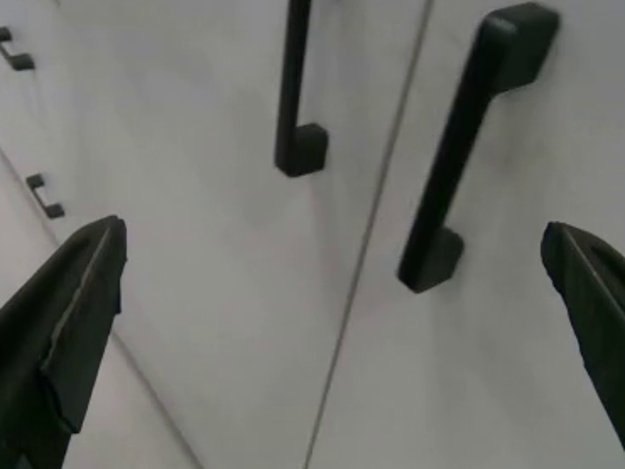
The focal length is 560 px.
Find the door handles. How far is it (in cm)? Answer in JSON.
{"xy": [468, 140], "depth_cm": 15.4}
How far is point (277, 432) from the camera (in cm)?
37.0
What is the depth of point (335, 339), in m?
0.28
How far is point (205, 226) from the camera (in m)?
0.36
